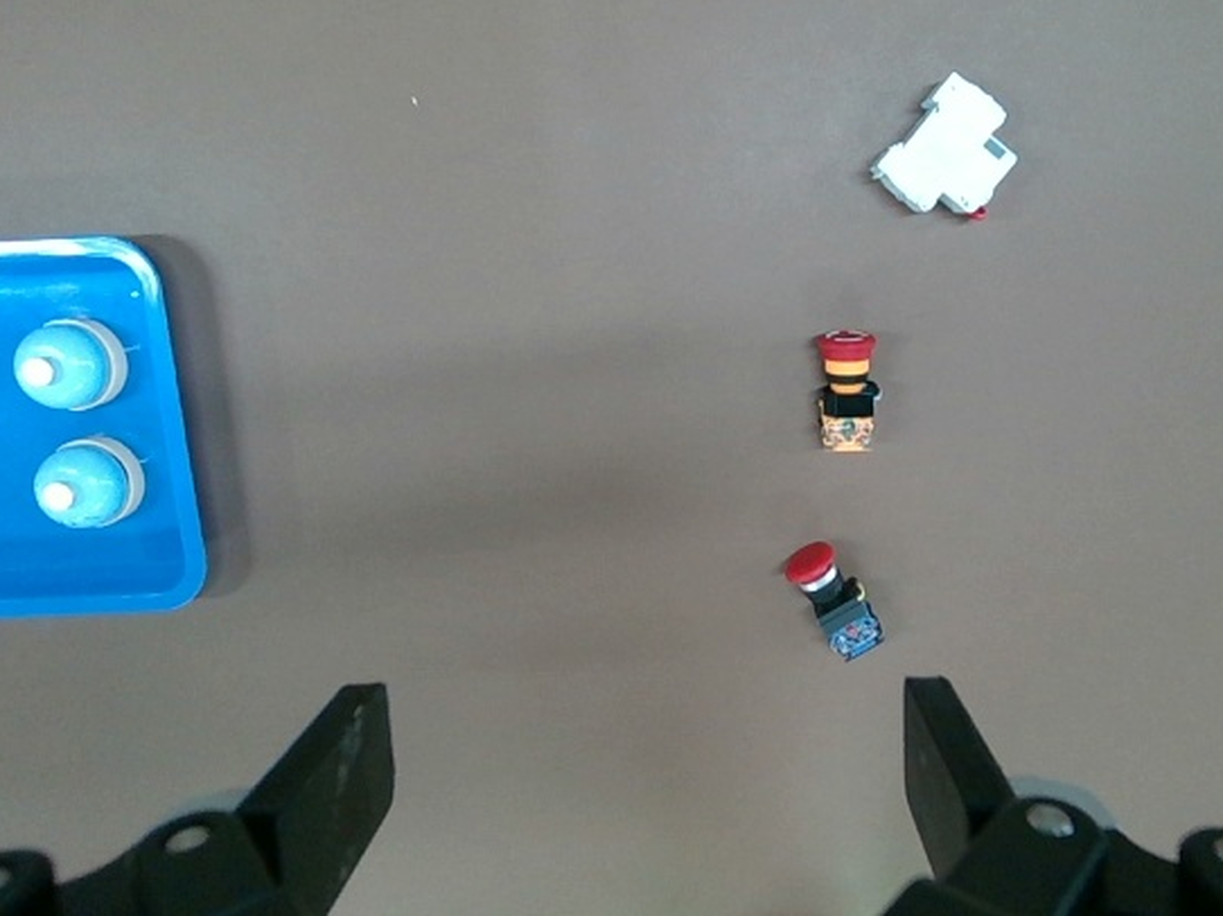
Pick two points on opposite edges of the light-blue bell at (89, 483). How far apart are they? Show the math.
True span ≈ 6.1 cm
Edge pixels: (89, 438), (89, 526)
Span in pixels = 526 − 438 = 88 px
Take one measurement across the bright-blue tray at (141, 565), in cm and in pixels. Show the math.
True span ≈ 26.6 cm
Edge pixels: (81, 238), (93, 612)
Span in pixels = √((93 − 81)² + (612 − 238)²) = 374 px
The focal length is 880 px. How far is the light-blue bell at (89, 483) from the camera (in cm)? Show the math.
Distance from the camera = focal length × true span / span in pixels = 880 × 6.1 / 88 = 61.0 cm
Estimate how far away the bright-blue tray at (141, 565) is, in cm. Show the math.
Distance from the camera = focal length × true span / span in pixels = 880 × 26.6 / 374 = 62.6 cm
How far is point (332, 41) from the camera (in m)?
0.572
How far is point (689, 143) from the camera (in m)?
0.577
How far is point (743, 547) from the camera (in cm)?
62.5
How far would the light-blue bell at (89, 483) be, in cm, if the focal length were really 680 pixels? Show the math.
Distance from the camera = focal length × true span / span in pixels = 680 × 6.1 / 88 = 47.1 cm
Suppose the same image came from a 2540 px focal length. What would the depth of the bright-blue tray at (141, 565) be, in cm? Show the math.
Distance from the camera = focal length × true span / span in pixels = 2540 × 26.6 / 374 = 180.7 cm
